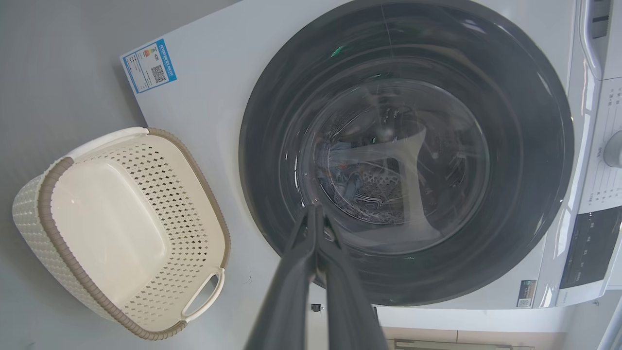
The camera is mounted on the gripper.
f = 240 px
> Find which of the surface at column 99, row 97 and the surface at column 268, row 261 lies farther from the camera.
The surface at column 268, row 261
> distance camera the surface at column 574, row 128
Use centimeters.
Approx. 25.7 cm
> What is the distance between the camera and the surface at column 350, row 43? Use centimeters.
Approx. 27.9 cm
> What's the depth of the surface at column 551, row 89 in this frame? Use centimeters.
Approx. 24.3 cm
